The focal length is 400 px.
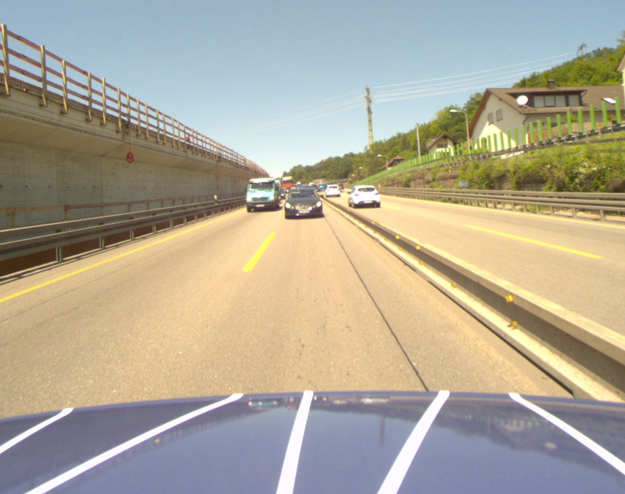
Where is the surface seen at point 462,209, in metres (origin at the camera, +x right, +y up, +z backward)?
(8.17, 2.15, -22.00)

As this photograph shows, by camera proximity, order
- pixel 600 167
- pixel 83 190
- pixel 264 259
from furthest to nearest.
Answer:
1. pixel 83 190
2. pixel 600 167
3. pixel 264 259

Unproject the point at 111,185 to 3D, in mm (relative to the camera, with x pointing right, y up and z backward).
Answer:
(-9631, 3015, -18868)

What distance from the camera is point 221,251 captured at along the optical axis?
35.1ft

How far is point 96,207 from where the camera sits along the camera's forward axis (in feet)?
47.7

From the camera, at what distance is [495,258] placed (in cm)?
846

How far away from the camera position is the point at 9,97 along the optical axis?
10852 millimetres

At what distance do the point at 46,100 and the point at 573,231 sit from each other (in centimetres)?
1681

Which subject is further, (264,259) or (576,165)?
(576,165)

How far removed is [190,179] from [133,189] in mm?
10675

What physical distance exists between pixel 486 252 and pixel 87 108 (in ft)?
48.0

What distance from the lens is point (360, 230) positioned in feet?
44.4

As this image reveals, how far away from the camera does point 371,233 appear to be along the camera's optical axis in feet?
38.2

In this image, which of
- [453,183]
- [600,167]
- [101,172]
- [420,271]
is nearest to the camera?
[420,271]

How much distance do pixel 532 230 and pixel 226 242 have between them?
9.46m

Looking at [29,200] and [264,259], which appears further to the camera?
[29,200]

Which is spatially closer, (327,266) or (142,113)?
(327,266)

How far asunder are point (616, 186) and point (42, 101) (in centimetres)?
1952

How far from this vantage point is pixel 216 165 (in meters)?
36.7

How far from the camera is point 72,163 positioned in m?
15.6

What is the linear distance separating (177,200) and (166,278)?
1734cm

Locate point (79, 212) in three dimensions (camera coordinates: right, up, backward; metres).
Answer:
(-9.54, 1.44, -16.25)

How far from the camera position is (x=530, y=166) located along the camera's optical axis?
19.3 meters
